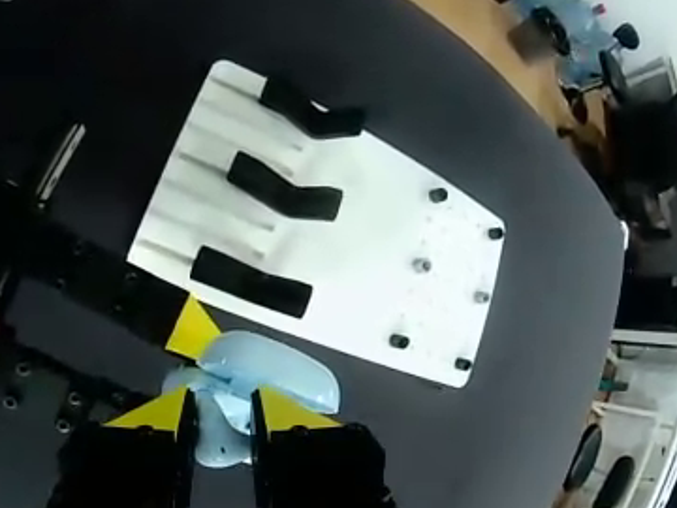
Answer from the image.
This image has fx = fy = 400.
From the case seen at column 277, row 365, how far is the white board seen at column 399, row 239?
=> 8.0 inches
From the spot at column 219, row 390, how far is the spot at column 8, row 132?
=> 8.4 inches
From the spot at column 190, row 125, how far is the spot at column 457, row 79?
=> 10.7 inches
